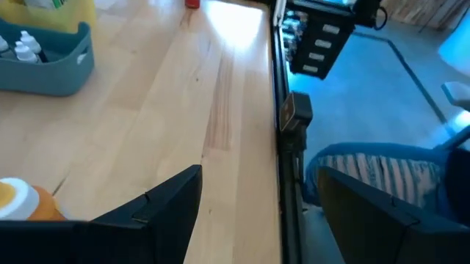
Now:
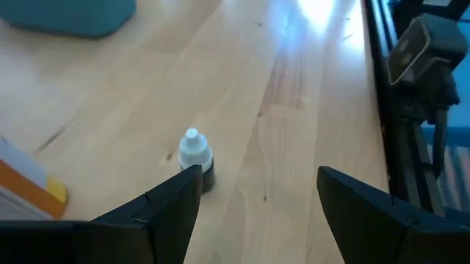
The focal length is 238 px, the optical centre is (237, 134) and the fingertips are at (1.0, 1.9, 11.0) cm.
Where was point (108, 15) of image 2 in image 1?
[72, 77]
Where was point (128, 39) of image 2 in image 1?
[92, 95]
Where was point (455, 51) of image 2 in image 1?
[307, 118]
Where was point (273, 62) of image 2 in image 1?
[209, 114]
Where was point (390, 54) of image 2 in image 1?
[281, 109]
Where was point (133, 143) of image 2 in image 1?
[120, 185]
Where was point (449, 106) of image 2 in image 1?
[303, 150]
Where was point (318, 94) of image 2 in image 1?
[239, 137]
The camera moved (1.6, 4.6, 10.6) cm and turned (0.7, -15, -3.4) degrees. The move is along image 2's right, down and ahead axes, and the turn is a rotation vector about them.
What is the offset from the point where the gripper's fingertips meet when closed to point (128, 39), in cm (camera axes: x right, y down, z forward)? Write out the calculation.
Same point in image 1: (92, 95)
Lens distortion: small
With the camera's turn undone = (92, 95) rotated by (-0.7, 15, 3.4) degrees = (169, 96)
Disparity in y = 96 - 39 = 57 px
Pixels from centre = 96 - 134 = -38 px
Depth = (focal length * move down - pixels from centre * move ahead) / disparity = (238 * 4.6 - (-38) * 10.6) / 57 = (1094.8 - (-402.8)) / 57 = 1497.6 / 57 = 26.3 cm
Right of the camera: about -12.2 cm
Down from the camera: about -10.6 cm
From the fingertips = (right, down, depth) - fingertips = (-12.2, -10.6, 26.3) - (1.0, 1.9, 11.0) = (-13.2, -12.5, 15.3) cm
Is that point where the fingertips would close? no
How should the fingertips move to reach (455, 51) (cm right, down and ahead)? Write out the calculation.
Same point in image 1: (307, 118)
Lens distortion: small
With the camera's turn undone = (307, 118) rotated by (-0.7, 15, 3.4) degrees = (383, 126)
Disparity in y = 126 - 51 = 75 px
Pixels from centre = 126 - 134 = -8 px
Depth = (focal length * move down - pixels from centre * move ahead) / disparity = (238 * 4.6 - (-8) * 10.6) / 75 = (1094.8 - (-84.8)) / 75 = 1179.6 / 75 = 15.7 cm
Right of the camera: about 14.6 cm
Down from the camera: about -5.5 cm
From the fingertips = (right, down, depth) - fingertips = (14.6, -5.5, 15.7) - (1.0, 1.9, 11.0) = (13.6, -7.4, 4.7) cm
Is that point where the fingertips would close? no
